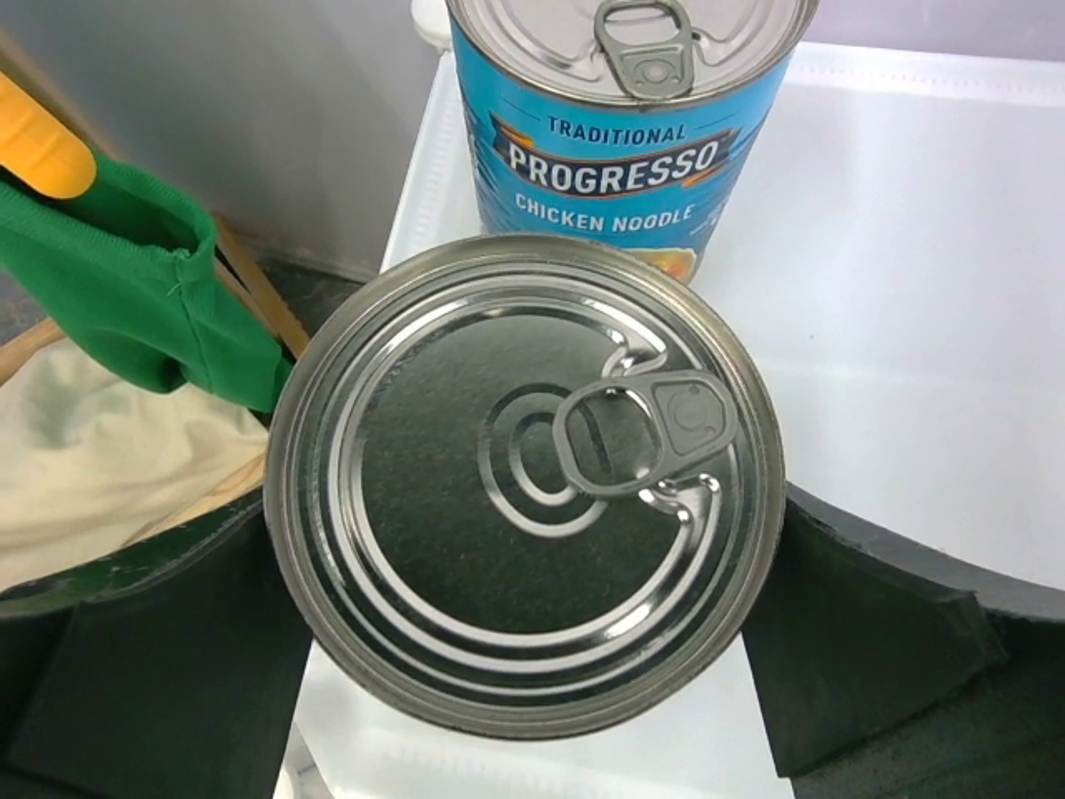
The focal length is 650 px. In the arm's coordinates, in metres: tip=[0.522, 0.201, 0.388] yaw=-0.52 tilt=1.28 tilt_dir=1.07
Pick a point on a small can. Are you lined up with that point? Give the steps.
Small can: at (523, 490)
Where the gripper would land if it went straight down: (524, 474)
Gap right in the image ~ 0.003 m
Gap up in the image ~ -0.017 m
Image right, in the arm's axes = (cos(yaw), sin(yaw)) = (cos(-0.52), sin(-0.52)) = (0.868, -0.497)
Image up, in the arm's axes = (-sin(yaw), cos(yaw)) = (0.497, 0.868)
Move = gap right * image right + gap up * image up = 0.003 * (0.868, -0.497) + (-0.017) * (0.497, 0.868) = (-0.006, -0.016) m
Target = tip + move = (0.522, 0.201) + (-0.006, -0.016) = (0.516, 0.185) m
Distance to move = sqrt((-0.006)**2 + (-0.016)**2) = 0.017 m
Lined up (within 0.02 m)? 0.017 < 0.02, so yes
